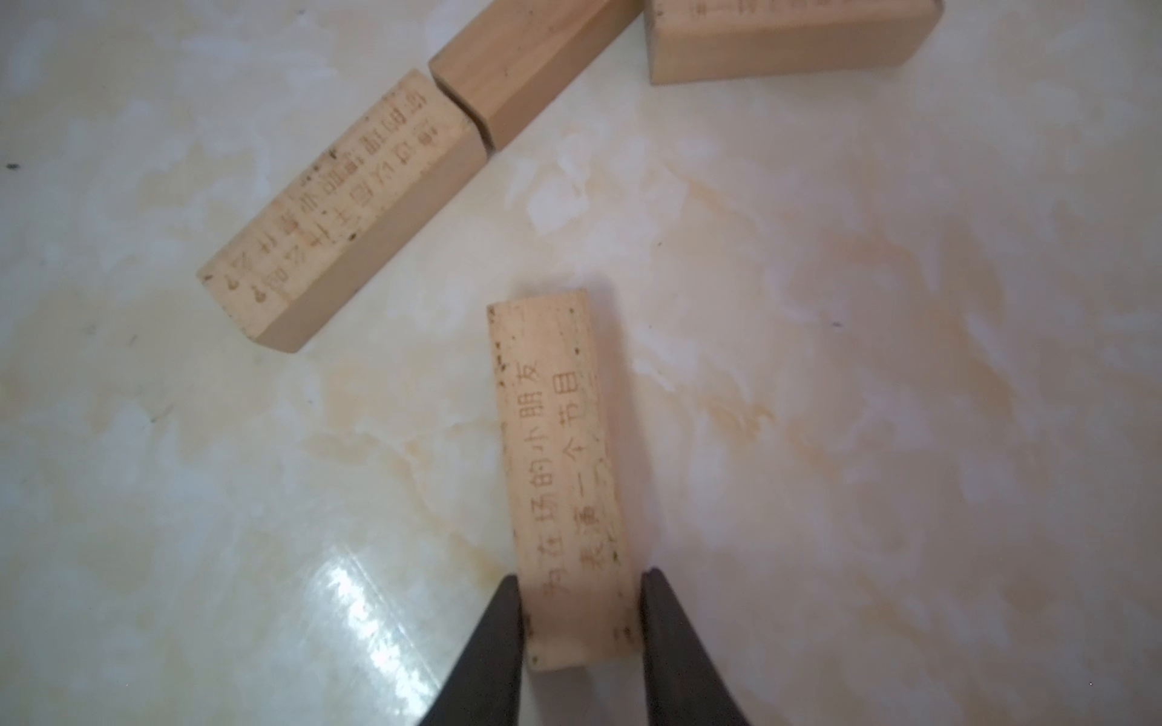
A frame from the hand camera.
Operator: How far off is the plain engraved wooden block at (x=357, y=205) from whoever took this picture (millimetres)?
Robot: 104
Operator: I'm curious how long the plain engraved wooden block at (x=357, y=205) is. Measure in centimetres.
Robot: 7.5
